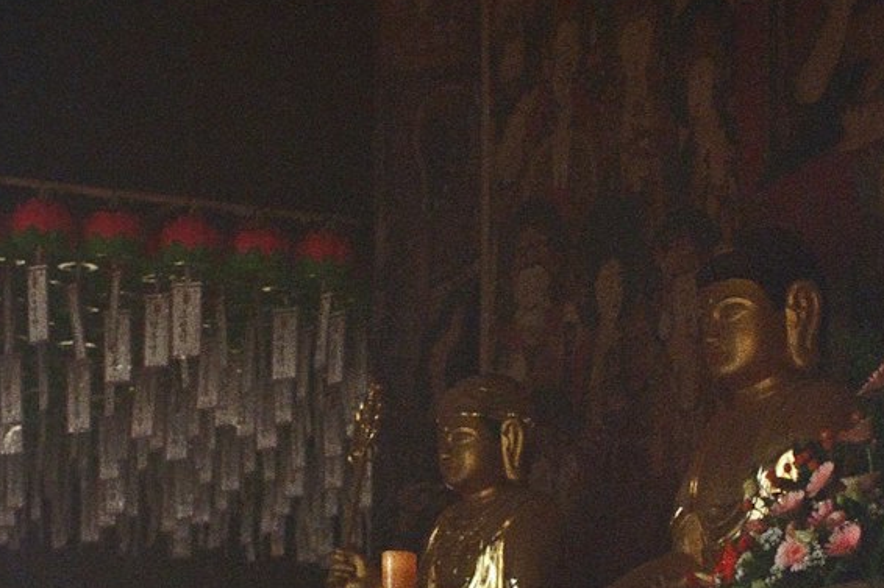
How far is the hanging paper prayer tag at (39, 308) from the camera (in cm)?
990.6
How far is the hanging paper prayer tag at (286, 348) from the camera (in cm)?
1011.7
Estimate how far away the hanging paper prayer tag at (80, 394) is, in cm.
1014.1
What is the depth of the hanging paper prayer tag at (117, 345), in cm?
1007.0
